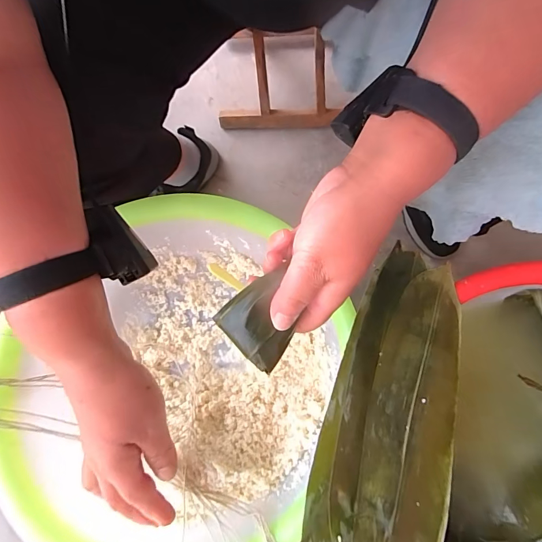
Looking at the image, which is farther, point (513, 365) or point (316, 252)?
point (513, 365)

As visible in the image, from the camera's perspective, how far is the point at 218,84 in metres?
0.821

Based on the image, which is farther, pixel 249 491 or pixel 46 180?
pixel 249 491

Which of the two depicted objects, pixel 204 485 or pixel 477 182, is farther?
pixel 204 485

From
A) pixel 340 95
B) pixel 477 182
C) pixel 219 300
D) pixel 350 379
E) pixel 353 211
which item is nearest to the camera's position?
pixel 353 211

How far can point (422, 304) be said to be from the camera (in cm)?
35.5

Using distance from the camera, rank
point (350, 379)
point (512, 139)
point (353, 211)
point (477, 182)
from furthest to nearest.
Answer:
point (350, 379)
point (477, 182)
point (512, 139)
point (353, 211)

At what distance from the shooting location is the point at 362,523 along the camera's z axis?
0.332 meters

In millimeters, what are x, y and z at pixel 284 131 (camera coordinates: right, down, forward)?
(34, -315, 793)

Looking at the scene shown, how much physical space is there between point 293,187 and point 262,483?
55.6 cm

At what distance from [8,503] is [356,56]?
550 millimetres

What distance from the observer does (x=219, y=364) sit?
0.477 meters

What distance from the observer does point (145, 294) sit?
0.490m

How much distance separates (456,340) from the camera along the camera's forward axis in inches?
13.69

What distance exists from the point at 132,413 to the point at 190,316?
0.211 m

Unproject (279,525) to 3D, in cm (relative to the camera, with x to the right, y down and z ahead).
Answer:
(1.0, 23.1, 34.3)

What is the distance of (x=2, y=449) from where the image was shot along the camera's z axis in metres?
0.371

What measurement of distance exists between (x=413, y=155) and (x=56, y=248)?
25.4 cm

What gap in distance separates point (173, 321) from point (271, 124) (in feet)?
1.665

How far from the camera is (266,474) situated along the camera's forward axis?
0.392 m

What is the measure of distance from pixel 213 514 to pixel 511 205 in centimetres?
40.1

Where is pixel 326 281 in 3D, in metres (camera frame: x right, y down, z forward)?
(0.038, 0.006, 0.238)

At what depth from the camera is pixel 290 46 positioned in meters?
0.803
